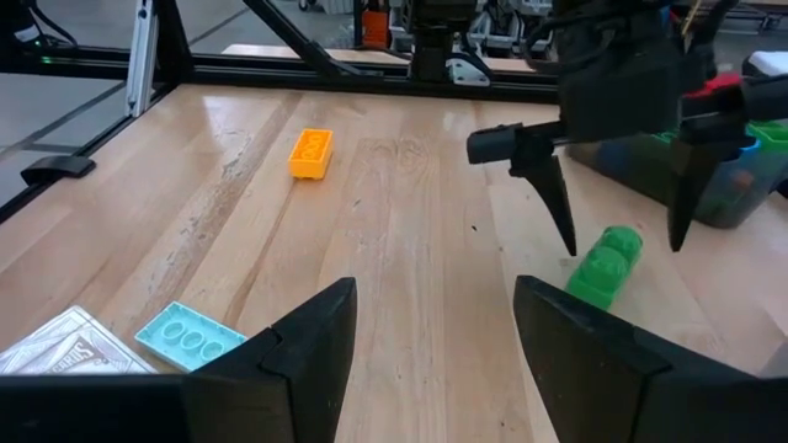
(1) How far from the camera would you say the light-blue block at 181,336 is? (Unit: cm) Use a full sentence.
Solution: Seen from the camera, the light-blue block at 181,336 lies at a depth of 24 centimetres.
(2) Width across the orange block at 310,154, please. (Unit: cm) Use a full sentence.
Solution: The width across the orange block at 310,154 works out to 4 centimetres.
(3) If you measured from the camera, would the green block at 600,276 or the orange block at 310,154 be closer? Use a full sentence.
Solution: The green block at 600,276 and the orange block at 310,154 differ in depth, and the closer of them is the green block.
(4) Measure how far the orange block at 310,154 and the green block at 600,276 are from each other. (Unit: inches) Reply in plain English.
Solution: Straight-line distance, the orange block at 310,154 to the green block at 600,276: 11 inches.
